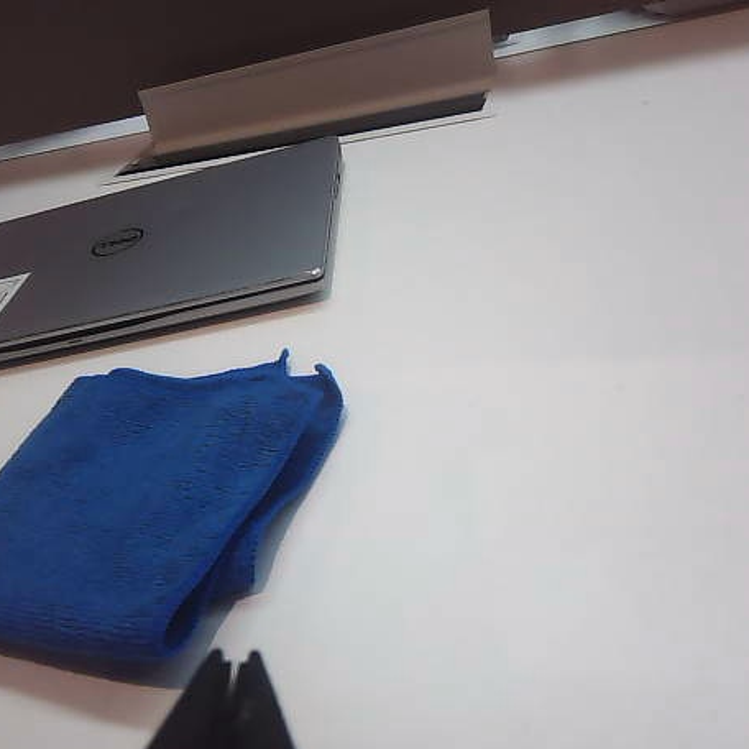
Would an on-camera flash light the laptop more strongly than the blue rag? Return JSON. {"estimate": "no"}
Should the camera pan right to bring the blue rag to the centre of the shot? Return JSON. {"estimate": "no"}
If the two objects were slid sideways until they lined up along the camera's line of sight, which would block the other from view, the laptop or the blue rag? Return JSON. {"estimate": "the blue rag"}
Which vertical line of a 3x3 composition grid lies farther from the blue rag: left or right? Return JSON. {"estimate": "right"}
